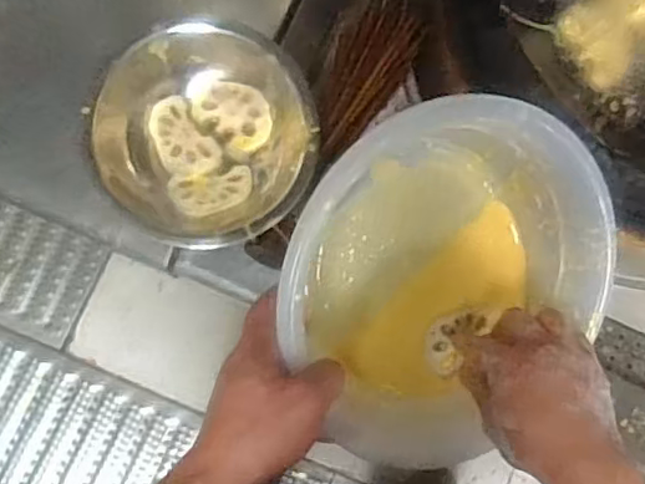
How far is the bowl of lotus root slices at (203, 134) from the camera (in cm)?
63.9
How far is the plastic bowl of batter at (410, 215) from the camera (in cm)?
54.4
